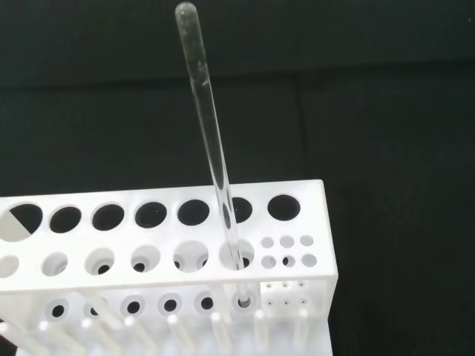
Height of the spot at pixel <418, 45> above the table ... 0 millimetres
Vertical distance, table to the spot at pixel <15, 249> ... 89 millimetres
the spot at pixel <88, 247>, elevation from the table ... 89 millimetres
